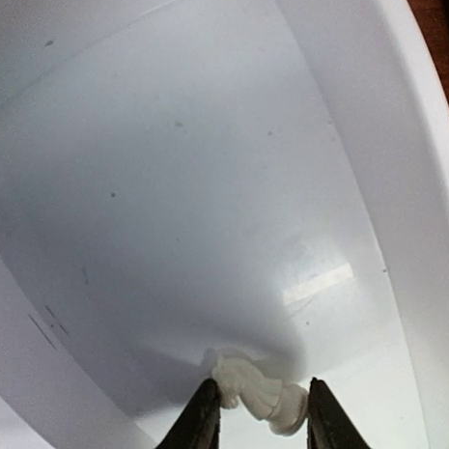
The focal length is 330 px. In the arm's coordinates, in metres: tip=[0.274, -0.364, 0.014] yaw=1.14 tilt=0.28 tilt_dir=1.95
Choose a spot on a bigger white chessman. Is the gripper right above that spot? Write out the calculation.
Bigger white chessman: at (281, 405)
Spot straight below the gripper: (264, 395)
Offset right in the picture ≈ 0.004 m
Offset up in the picture ≈ 0.001 m
Picture right, in the arm's axes = (cos(yaw), sin(yaw)) = (cos(1.14), sin(1.14)) = (0.418, 0.909)
Picture up, in the arm's axes = (-sin(yaw), cos(yaw)) = (-0.909, 0.418)
Move = offset right × picture right + offset up × picture up = 0.004 × (0.418, 0.909) + 0.001 × (-0.909, 0.418) = (0.001, 0.004) m
Goal = tip + move = (0.274, -0.364) + (0.001, 0.004) = (0.275, -0.360) m
Length of the move = √(0.001² + 0.004²) = 0.004 m
Lined up (within 0.02 m)? 0.004 < 0.02, so yes
